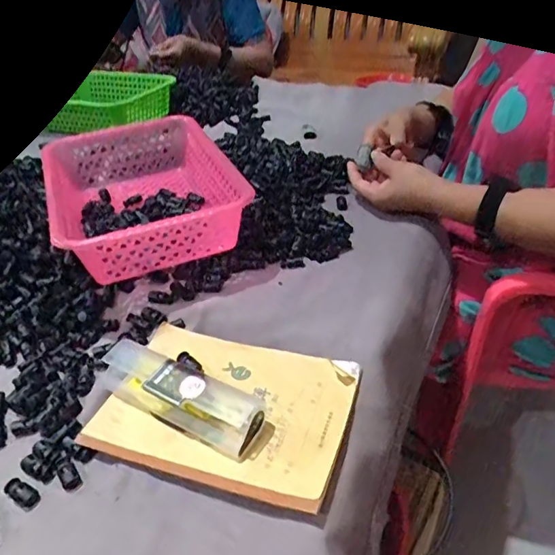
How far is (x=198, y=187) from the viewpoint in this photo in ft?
2.23

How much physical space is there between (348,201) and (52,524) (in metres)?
0.51

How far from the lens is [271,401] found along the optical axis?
16.83 inches

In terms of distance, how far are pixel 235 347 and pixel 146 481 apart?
146 mm

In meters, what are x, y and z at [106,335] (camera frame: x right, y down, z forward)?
(-0.181, 0.062, 0.517)

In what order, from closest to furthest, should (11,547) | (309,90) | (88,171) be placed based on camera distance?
(11,547), (88,171), (309,90)

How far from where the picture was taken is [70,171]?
0.69 meters

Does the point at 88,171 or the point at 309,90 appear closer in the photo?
the point at 88,171

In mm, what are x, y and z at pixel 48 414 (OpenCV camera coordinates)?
(-198, 119, 422)

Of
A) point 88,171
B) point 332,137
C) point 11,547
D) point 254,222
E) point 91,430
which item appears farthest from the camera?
point 332,137

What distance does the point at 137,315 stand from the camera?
521mm

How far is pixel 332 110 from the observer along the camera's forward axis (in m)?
0.87

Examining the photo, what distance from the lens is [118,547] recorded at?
343 millimetres

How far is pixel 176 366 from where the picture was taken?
0.42 m

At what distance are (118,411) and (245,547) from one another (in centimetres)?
16.3

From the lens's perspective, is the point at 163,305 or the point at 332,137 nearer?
the point at 163,305

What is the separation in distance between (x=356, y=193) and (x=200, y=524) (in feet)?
1.55

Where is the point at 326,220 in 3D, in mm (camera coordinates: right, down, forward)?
(62, -72, 612)

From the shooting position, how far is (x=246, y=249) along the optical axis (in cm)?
58.3

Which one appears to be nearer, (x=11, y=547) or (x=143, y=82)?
(x=11, y=547)

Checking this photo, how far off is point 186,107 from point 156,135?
1.107 feet

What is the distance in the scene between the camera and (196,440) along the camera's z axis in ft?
1.30

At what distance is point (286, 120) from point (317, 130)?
0.14m
